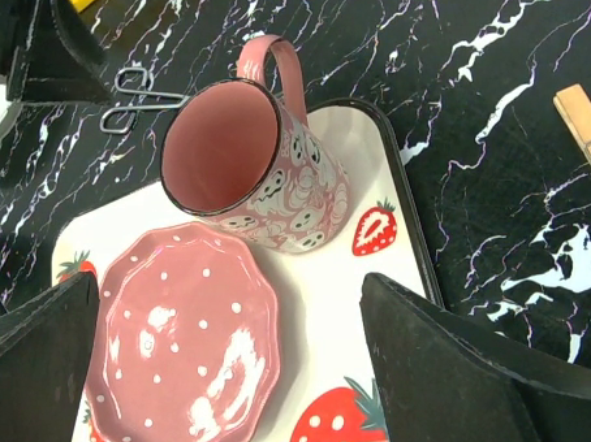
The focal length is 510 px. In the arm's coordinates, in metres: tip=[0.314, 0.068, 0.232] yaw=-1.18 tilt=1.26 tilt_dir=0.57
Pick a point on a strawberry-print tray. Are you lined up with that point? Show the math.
Strawberry-print tray: at (320, 436)
Where the gripper would land if lowered vertically: (406, 345)
Error right in the picture ≈ -0.062 m
Error up in the picture ≈ -0.056 m
Picture right, in the arm's axes = (cos(yaw), sin(yaw)) = (cos(-1.18), sin(-1.18)) = (0.381, -0.925)
Picture up, in the arm's axes = (-sin(yaw), cos(yaw)) = (0.925, 0.381)
Move = error right · picture right + error up · picture up = -0.062 · (0.381, -0.925) + (-0.056) · (0.925, 0.381) = (-0.075, 0.036) m
Target = tip + move = (0.314, 0.068) + (-0.075, 0.036) = (0.239, 0.104) m
Distance to move = √((-0.075)² + 0.036²) = 0.083 m
Lined up (within 0.02 m)? 0.083 ≥ 0.02, so no
